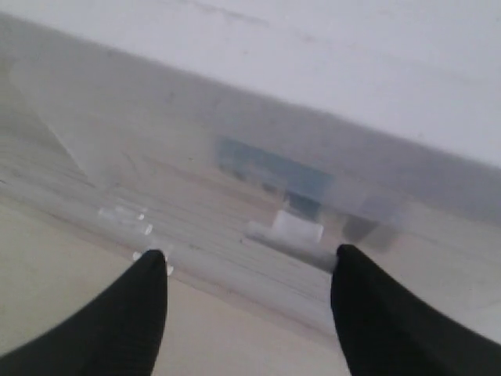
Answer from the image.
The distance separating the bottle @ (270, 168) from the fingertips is 4 centimetres.
